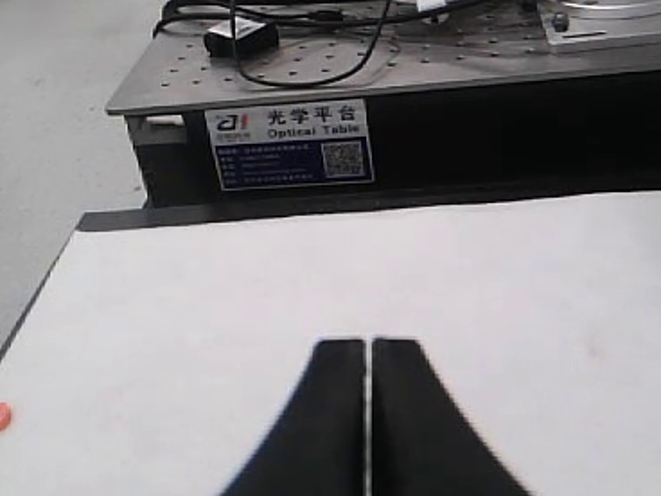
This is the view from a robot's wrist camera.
Q: Guess how far the surface at (15, 141) is from the lens.
Options: 51 centimetres | 111 centimetres | 23 centimetres | 243 centimetres
A: 243 centimetres
Q: Would you say the surface at (58, 189) is behind the surface at (164, 450), depth-wise, from the camera's view?
Options: Yes | No
A: Yes
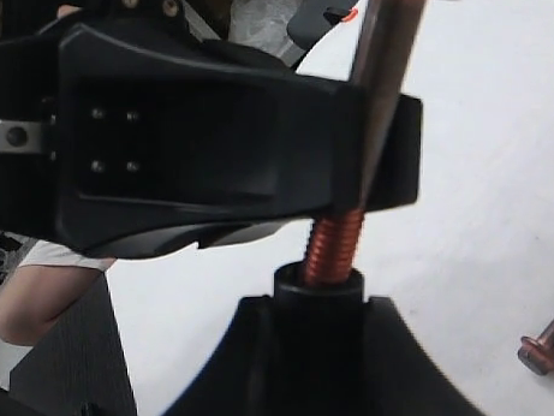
Q: Guess how far the surface at (506, 360) is from the lens.
Options: 92 centimetres | 29 centimetres | 163 centimetres | 52 centimetres
A: 29 centimetres
Q: Would you say the surface at (441, 184) is behind the surface at (195, 296), depth-wise, from the camera's view?
Options: No | Yes
A: No
